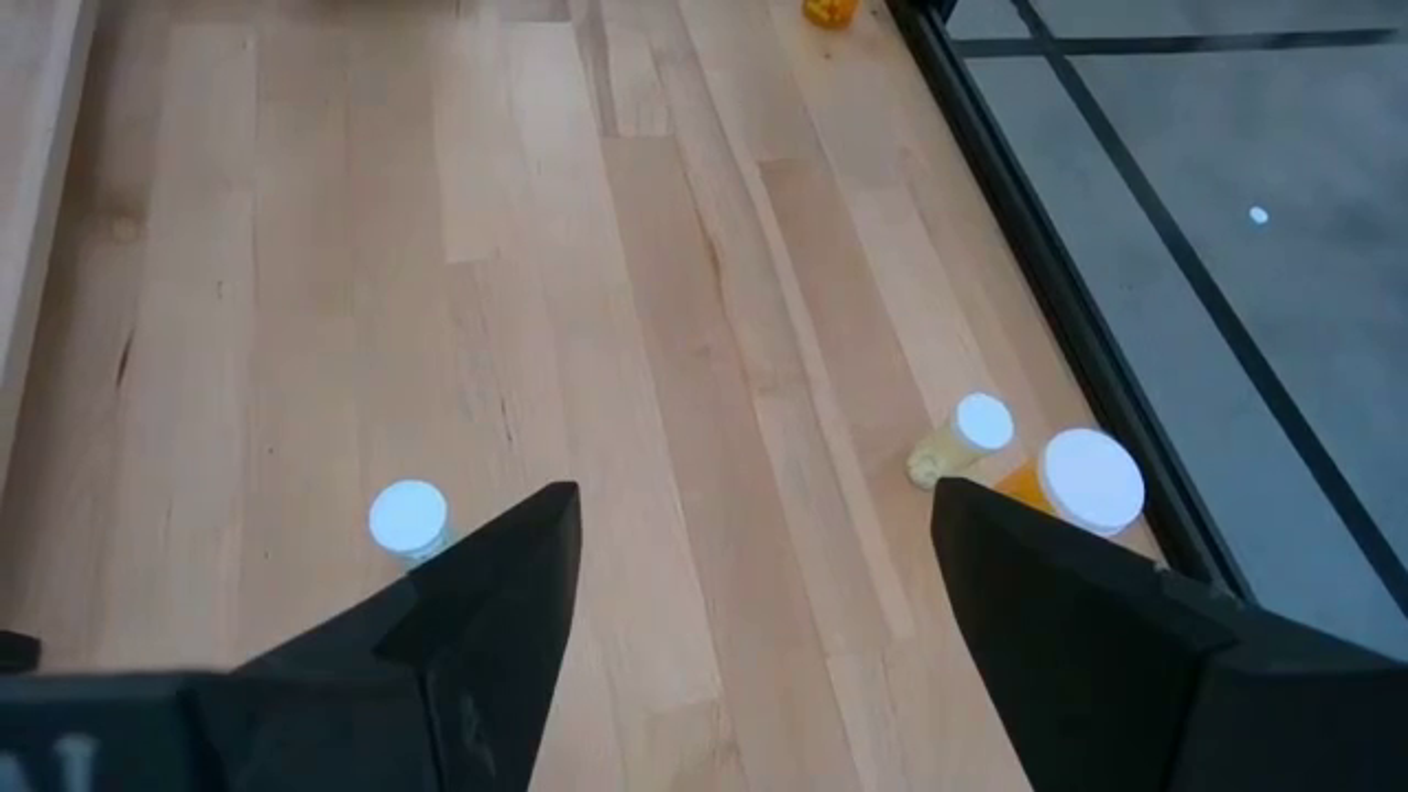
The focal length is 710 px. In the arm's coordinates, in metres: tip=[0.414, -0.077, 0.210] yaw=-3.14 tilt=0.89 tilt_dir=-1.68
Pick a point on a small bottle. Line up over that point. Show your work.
Small bottle: at (975, 436)
Where the gripper would land: (659, 693)
Offset right in the picture: about 0.130 m
Offset up in the picture: about 0.101 m
Picture right, in the arm's axes = (cos(yaw), sin(yaw)) = (cos(-3.14), sin(-3.14)) = (-1.000, -0.002)
Picture up, in the arm's axes = (-sin(yaw), cos(yaw)) = (0.002, -1.000)
Move = offset right * picture right + offset up * picture up = 0.130 * (-1.000, -0.002) + 0.101 * (0.002, -1.000) = (-0.130, -0.101) m
Goal = tip + move = (0.414, -0.077) + (-0.130, -0.101) = (0.284, -0.178) m
Distance to move = sqrt((-0.130)^2 + (-0.101)^2) = 0.165 m
Lined up before moving (within 0.02 m)? 0.165 >= 0.02, so no
